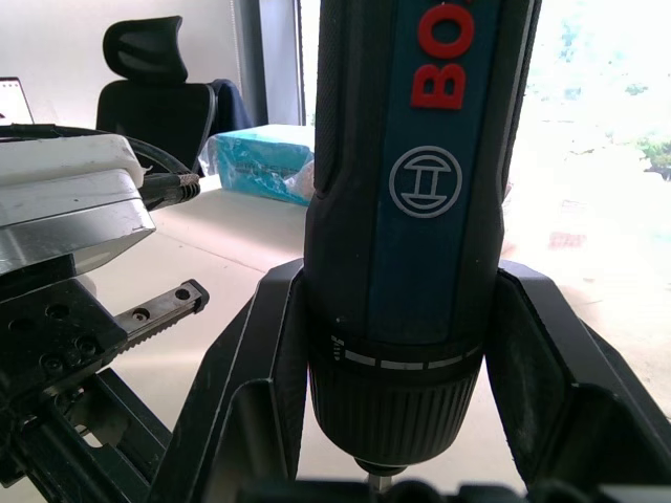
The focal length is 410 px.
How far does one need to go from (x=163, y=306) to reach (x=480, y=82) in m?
0.129

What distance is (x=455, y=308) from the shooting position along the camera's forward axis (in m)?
0.073

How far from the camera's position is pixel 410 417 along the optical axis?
82mm

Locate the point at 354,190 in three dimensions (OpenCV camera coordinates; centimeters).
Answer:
(0.3, -0.9, 6.8)

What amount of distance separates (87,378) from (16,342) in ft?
0.075

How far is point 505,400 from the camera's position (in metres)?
0.075

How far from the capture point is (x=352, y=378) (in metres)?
0.080

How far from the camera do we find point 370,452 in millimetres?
87

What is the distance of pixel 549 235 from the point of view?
424 millimetres

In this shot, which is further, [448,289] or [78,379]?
[78,379]

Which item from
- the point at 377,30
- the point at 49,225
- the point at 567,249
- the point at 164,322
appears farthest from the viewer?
the point at 567,249

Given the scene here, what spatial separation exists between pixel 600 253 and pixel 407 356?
40.0 cm

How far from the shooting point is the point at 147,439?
4.55 inches

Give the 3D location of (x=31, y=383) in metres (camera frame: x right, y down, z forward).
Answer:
(-0.076, 0.034, 0.101)

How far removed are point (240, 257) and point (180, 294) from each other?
260mm

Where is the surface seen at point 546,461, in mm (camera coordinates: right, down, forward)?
(33, 33, 63)

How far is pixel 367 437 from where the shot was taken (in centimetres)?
8.5

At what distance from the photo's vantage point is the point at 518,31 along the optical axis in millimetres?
61

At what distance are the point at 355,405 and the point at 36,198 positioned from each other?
0.080 meters

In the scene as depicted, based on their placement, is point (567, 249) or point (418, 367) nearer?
point (418, 367)

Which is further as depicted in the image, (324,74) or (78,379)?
(78,379)

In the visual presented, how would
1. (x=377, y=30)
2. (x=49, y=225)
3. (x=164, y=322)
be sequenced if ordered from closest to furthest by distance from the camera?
(x=377, y=30) → (x=49, y=225) → (x=164, y=322)
